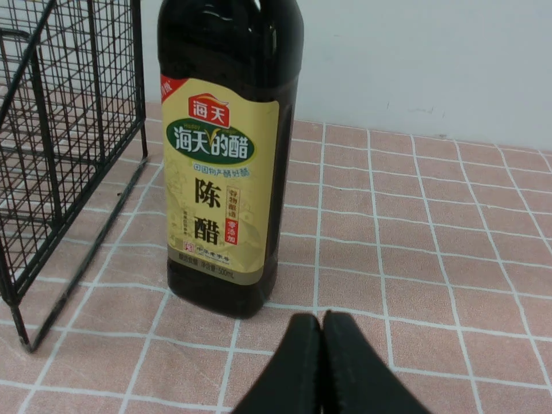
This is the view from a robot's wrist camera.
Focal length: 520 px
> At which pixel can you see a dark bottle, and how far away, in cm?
(x=225, y=172), 26.9 cm
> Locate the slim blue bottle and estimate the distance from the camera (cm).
I'd need a view that shows the slim blue bottle, and this one doesn't.
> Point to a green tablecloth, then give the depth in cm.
I can't answer that: there isn't a green tablecloth in the photo.
